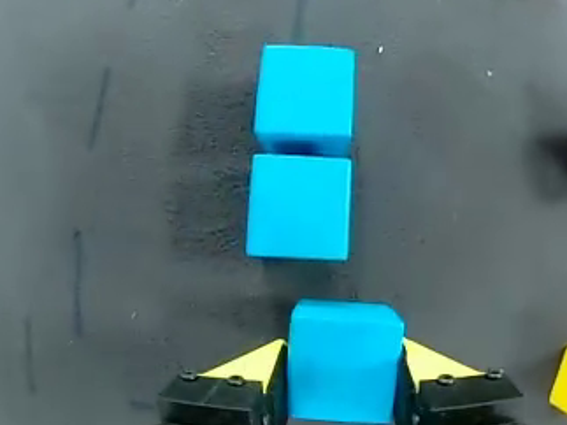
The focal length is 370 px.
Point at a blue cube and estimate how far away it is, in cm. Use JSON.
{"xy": [306, 86], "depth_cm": 11.1}
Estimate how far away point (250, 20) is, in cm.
14.1
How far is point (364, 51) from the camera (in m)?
0.144
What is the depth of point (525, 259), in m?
0.143
